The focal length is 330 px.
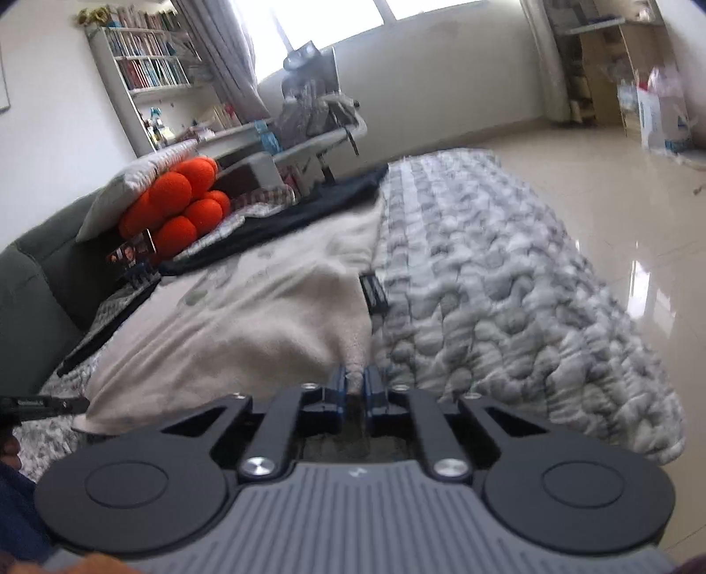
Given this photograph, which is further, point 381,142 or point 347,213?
point 381,142

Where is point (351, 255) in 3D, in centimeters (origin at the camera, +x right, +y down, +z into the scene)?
(-0.2, -3.0, 25.8)

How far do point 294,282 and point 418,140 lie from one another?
7.599 feet

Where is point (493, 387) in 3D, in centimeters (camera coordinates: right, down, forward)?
(6.3, 4.3, 13.5)

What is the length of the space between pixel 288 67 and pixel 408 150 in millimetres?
1066

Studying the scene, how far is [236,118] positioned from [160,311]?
7.141ft

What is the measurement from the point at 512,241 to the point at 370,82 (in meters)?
2.338

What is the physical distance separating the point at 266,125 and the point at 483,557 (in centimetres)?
235.5

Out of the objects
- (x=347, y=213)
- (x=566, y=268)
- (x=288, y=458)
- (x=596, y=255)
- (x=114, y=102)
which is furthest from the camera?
(x=114, y=102)

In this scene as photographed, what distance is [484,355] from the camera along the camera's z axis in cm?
14.9

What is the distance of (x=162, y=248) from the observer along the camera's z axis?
788mm

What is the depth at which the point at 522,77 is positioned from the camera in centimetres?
176.6

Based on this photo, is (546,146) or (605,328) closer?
(605,328)

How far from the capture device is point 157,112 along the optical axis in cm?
137.9

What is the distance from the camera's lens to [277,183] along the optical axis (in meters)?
1.099

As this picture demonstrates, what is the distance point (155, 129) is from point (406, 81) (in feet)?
5.525

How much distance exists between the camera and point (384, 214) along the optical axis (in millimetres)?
320

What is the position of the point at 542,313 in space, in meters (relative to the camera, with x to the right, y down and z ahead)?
(0.098, 0.010, 0.151)

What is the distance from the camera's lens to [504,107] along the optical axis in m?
1.938

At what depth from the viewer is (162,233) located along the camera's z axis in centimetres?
78.9

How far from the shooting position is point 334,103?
1.589 meters

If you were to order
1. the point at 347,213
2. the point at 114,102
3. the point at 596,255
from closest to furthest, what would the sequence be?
the point at 347,213 → the point at 596,255 → the point at 114,102

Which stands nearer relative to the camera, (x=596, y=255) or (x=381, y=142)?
(x=596, y=255)
